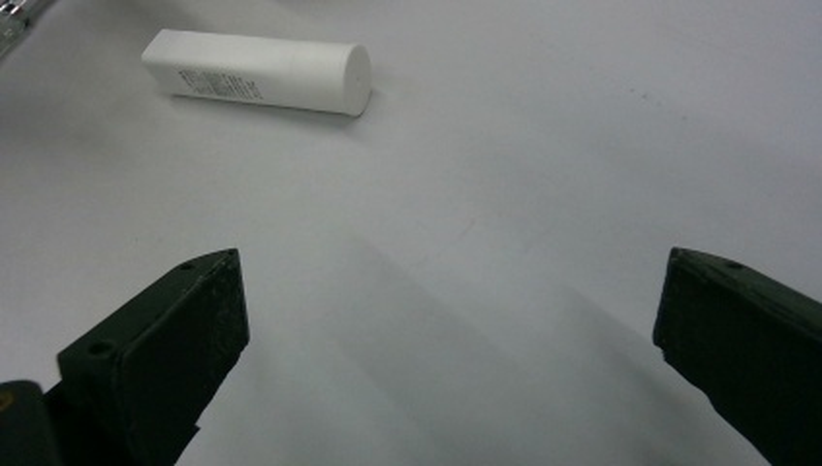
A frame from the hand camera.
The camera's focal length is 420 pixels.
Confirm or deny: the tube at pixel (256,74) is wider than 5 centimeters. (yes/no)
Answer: no
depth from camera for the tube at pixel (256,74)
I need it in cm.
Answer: Depth: 15.3 centimeters.
